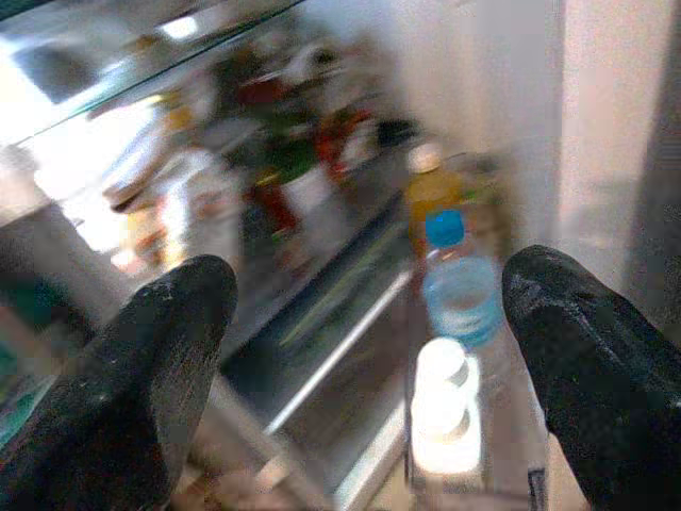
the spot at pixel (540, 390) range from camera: 83 mm
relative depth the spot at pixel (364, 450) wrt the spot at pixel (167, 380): 635 mm
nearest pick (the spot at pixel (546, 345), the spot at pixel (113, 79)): the spot at pixel (546, 345)
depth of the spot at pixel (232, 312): 104 mm
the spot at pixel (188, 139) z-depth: 565 mm
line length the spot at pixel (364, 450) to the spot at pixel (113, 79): 630 mm
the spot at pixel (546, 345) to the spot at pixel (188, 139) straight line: 565 mm
